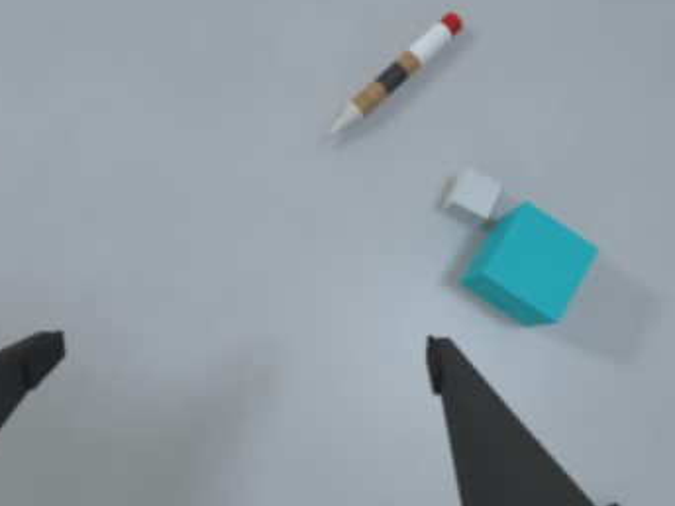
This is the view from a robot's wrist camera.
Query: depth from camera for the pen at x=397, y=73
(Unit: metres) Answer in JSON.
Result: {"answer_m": 0.315}
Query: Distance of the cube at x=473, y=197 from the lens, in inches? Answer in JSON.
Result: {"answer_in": 11.8}
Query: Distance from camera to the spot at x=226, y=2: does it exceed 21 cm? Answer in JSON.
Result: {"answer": true}
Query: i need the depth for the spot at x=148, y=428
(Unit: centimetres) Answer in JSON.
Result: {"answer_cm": 29.1}
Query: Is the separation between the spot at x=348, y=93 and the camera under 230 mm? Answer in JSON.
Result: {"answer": false}
